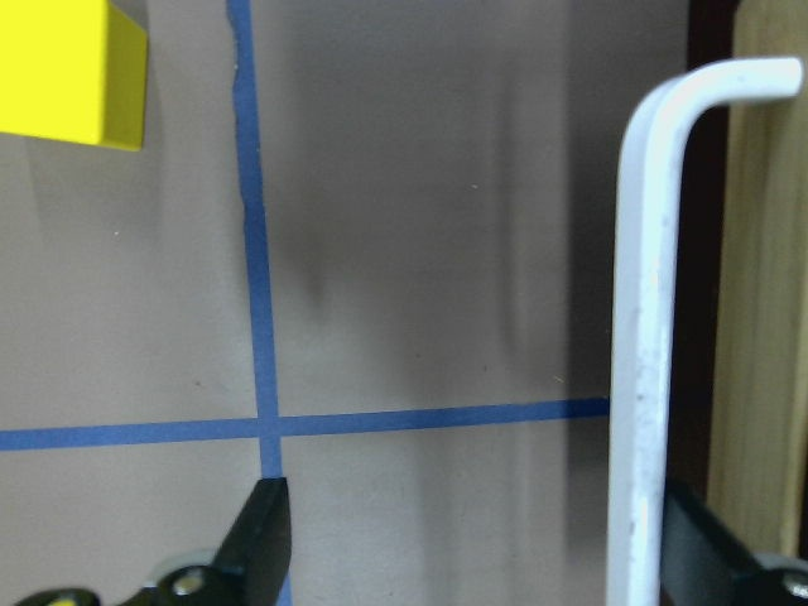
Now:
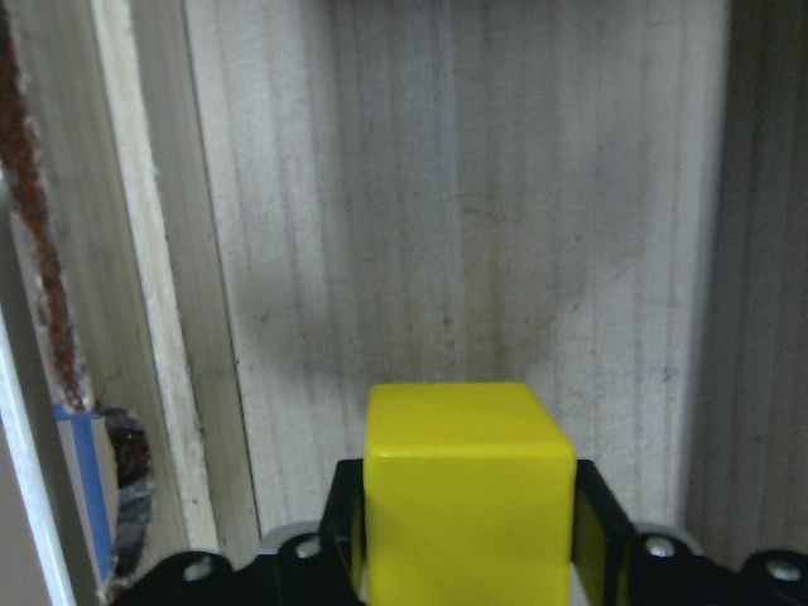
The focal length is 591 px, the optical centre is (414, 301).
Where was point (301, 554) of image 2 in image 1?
on the gripper
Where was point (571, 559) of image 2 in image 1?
on the gripper
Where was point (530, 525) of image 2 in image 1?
out of view
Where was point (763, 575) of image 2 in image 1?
on the gripper
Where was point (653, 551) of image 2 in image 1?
on the gripper
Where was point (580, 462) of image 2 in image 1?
on the gripper
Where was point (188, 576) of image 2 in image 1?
on the gripper
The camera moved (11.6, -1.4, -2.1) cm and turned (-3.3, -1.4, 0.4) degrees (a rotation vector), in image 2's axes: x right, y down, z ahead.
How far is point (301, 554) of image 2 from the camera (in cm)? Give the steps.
Match in image 1: it moves with the camera, so can't triangulate
Depth by eye ≈ 10.3 cm
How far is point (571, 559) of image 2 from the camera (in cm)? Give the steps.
Match in image 1: it moves with the camera, so can't triangulate
Depth by eye ≈ 14.2 cm
